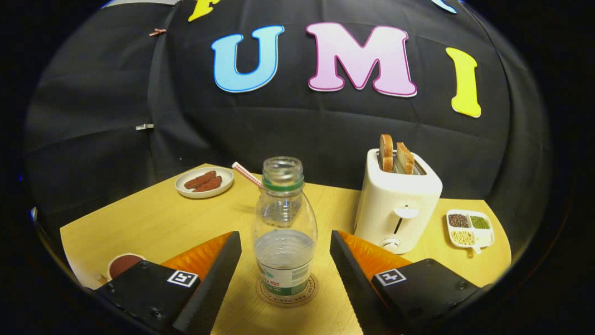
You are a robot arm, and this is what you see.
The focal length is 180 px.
depth of the wooden counter at (160, 221): 13.0 inches
depth of the white toaster at (397, 202): 8.5 inches
depth of the spot at (190, 228): 12.9 inches
depth of the spot at (266, 63): 20.6 inches
depth of the spot at (273, 256): 5.0 inches
depth of the spot at (384, 215): 9.1 inches
estimated depth of the spot at (360, 56): 17.0 inches
true distance the white toaster at (397, 202) to the spot at (375, 205): 1.3 inches
